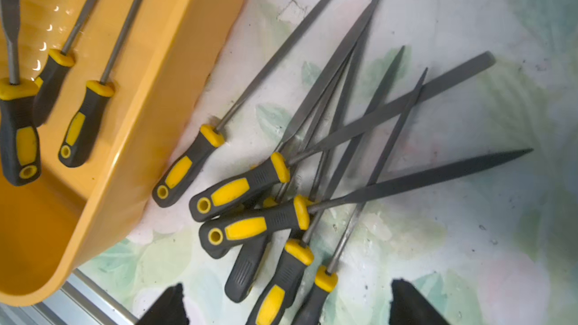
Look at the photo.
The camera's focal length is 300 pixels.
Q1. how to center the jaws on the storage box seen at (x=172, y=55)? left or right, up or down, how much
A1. left by 1.9 inches / up by 2.0 inches

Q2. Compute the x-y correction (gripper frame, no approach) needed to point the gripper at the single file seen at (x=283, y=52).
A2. right by 0.1 inches / up by 1.6 inches

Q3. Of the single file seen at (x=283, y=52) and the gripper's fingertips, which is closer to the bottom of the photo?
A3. the gripper's fingertips

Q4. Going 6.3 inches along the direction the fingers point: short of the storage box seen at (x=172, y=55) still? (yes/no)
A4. no

